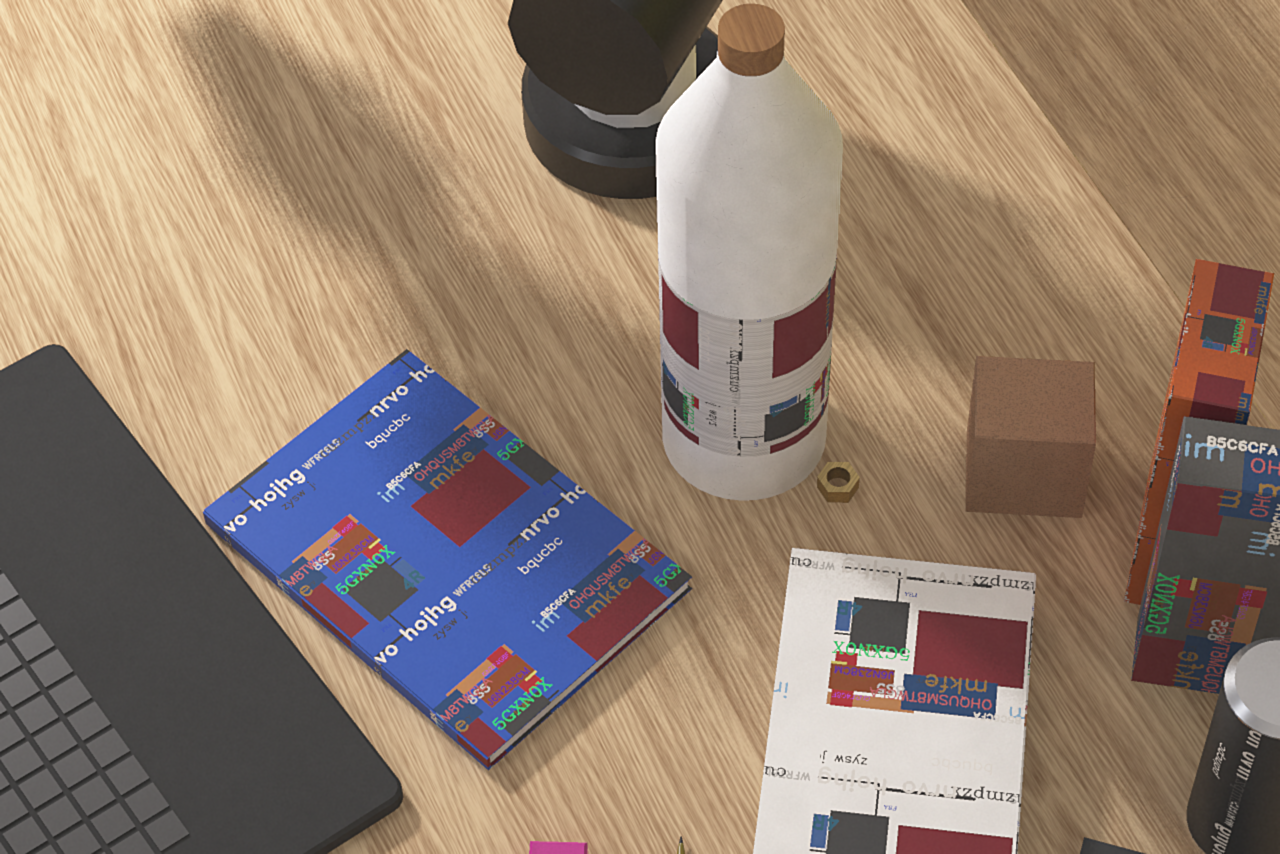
Input: what is distance of the nut near column 841, row 473 to the camera
Output: 4.9 ft
Input: Of the spot at pixel column 1277, row 416 and the box near column 1030, row 436, which lies nearer to the camera?
Output: the box near column 1030, row 436
Input: Can you tell how far the book near column 448, row 556 is from the camera?
Output: 4.8 ft
Input: The spot at pixel column 1237, row 538 is how far from the camera?
Output: 4.3 ft
Input: How far away from the viewer does the bottle near column 747, row 266 sit?
Output: 4.4 ft
Input: how far away is the spot at pixel column 817, row 340 from the camera in this shot
Output: 4.7 ft
